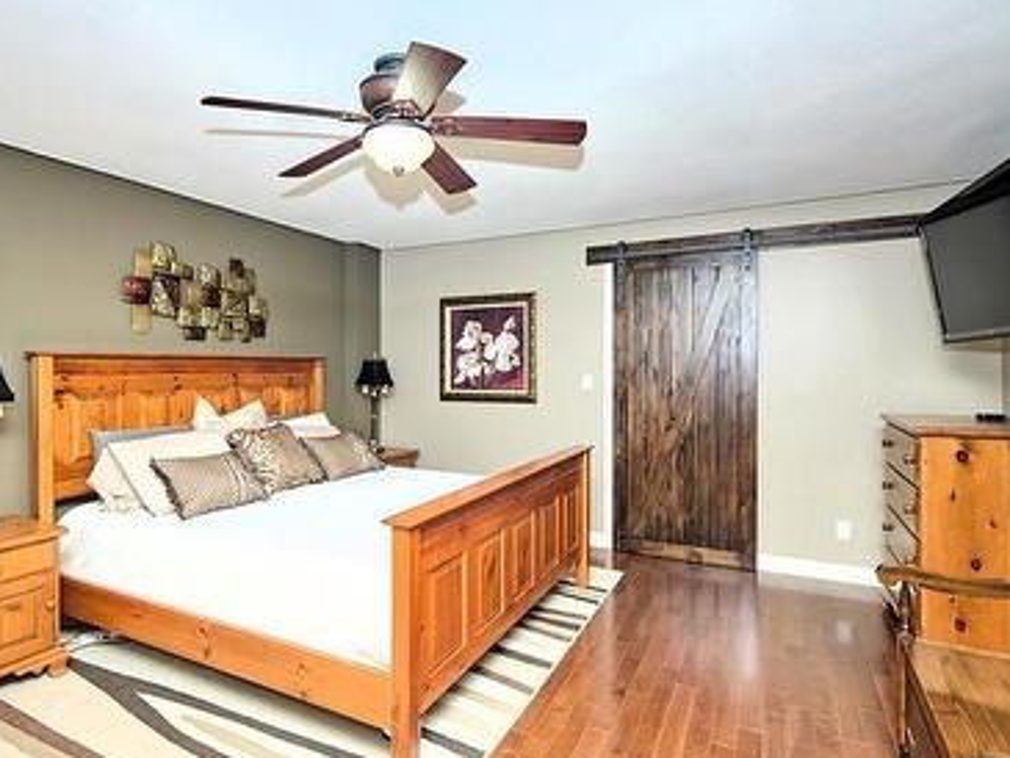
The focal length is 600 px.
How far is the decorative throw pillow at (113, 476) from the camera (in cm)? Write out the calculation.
Edge pixels: (102, 448), (131, 511)
Physical size: about 33.3 cm
Apparent size = sqrt((131 - 102)^2 + (511 - 448)^2) = 69 px
Depth = focal length * physical size / apparent size = 600 * 33.3 / 69 = 289.6 cm
